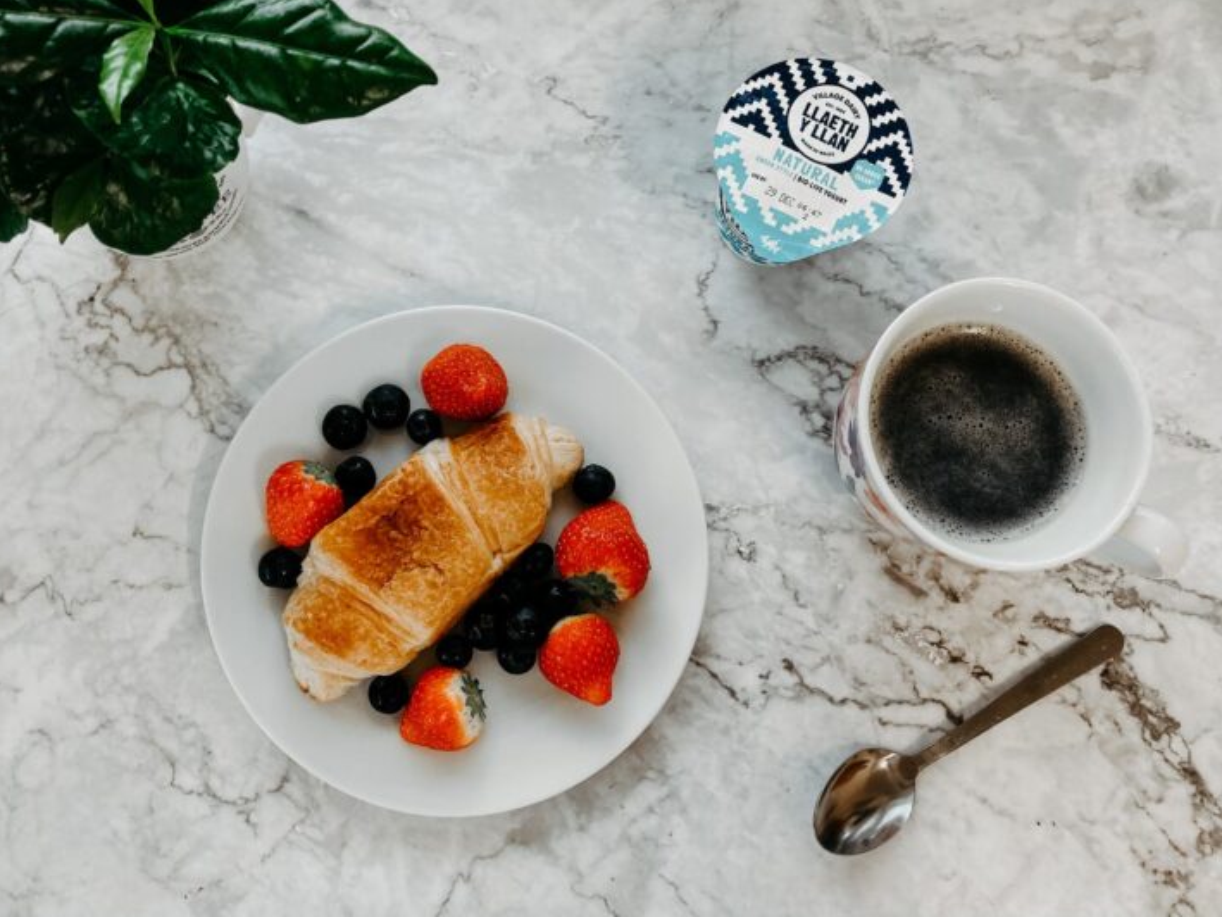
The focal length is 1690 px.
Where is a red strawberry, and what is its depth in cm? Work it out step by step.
Position in the image: (604, 554)
Opposite edges: (588, 509), (621, 600)
Size in pixels = √((621 − 588)² + (600 − 509)²) = 97 px
Real size ≈ 3.4 cm
Distance from the camera = focal length × real size ÷ size in pixels = 1690 × 3.4 ÷ 97 = 59.2 cm
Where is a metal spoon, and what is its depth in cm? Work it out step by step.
Position in the image: (895, 776)
Opposite edges: (819, 835), (1116, 628)
Size in pixels = √((1116 − 819)² + (835 − 628)²) = 362 px
Real size ≈ 13.2 cm
Distance from the camera = focal length × real size ÷ size in pixels = 1690 × 13.2 ÷ 362 = 61.6 cm
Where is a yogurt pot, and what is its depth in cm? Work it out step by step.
Position in the image: (807, 161)
Opposite edges: (731, 250), (878, 83)
Size in pixels = √((878 − 731)² + (250 − 83)²) = 222 px
Real size ≈ 8.0 cm
Distance from the camera = focal length × real size ÷ size in pixels = 1690 × 8.0 ÷ 222 = 60.9 cm
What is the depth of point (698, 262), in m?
0.653
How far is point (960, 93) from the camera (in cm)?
65.9
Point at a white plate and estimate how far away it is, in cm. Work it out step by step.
Position in the image: (524, 704)
Opposite edges: (390, 807), (531, 318)
Size in pixels = √((531 − 390)² + (807 − 318)²) = 509 px
Real size ≈ 18.4 cm
Distance from the camera = focal length × real size ÷ size in pixels = 1690 × 18.4 ÷ 509 = 61.1 cm
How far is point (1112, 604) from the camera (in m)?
0.641
